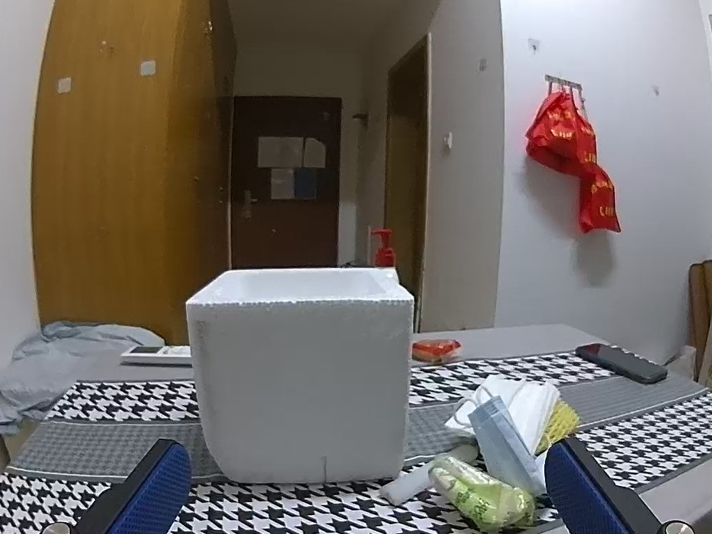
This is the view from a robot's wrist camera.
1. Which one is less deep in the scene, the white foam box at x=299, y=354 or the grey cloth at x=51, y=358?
white foam box
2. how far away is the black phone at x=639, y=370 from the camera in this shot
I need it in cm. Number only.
54.3
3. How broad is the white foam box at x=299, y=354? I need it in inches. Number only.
6.2
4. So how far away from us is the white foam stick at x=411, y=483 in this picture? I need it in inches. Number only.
12.6
